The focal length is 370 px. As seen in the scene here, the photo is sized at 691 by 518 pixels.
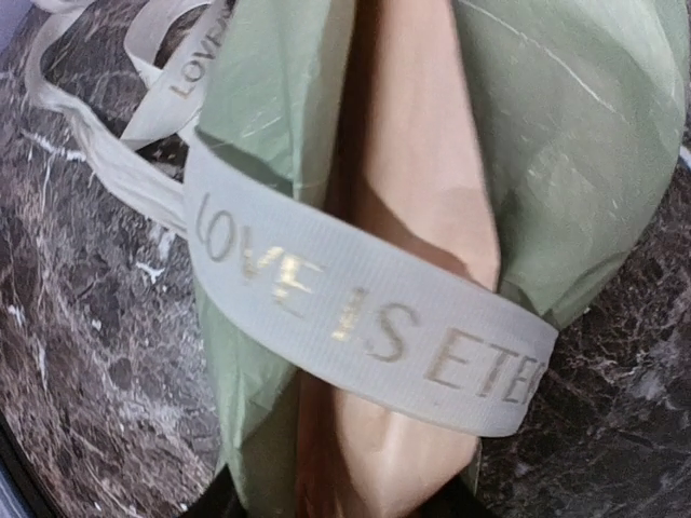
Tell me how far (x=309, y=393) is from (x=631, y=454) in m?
0.113

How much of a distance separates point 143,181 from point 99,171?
0.042 metres

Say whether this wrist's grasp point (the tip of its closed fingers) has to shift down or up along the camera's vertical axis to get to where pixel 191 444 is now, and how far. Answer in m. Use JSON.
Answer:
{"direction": "down", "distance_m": 0.023}

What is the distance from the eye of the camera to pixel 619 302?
0.313ft

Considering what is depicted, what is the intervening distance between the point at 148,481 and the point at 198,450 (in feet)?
0.225

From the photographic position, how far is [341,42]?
63mm

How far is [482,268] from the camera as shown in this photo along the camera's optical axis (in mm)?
62

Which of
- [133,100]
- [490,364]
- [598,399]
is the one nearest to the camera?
[490,364]

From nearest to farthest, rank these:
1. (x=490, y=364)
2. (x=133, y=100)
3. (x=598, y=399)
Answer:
(x=490, y=364), (x=598, y=399), (x=133, y=100)

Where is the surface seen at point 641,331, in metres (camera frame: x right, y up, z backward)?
(0.101, -0.024, -0.091)

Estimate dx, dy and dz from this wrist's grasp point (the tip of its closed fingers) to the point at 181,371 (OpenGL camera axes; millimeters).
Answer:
(-62, 7, -42)

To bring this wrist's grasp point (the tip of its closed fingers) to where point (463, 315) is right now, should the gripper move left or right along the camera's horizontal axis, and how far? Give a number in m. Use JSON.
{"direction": "right", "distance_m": 0.021}

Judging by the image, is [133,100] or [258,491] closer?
[258,491]

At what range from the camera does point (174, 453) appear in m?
0.081

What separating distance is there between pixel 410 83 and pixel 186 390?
5.25 inches

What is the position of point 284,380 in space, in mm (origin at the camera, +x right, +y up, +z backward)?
(-10, -23, -66)

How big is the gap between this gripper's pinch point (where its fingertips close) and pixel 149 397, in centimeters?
9.3

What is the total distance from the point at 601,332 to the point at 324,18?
117 millimetres

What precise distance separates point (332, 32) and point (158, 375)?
0.141m

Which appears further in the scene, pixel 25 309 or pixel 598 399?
pixel 25 309

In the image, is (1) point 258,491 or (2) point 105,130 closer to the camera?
(1) point 258,491

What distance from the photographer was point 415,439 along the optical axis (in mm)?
63

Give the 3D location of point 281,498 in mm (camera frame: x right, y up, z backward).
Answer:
(-12, -55, -72)

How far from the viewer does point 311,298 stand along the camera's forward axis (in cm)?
6.1

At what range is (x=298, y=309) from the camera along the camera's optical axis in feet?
0.201

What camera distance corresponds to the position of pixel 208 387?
13.1cm

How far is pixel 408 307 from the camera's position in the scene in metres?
0.059
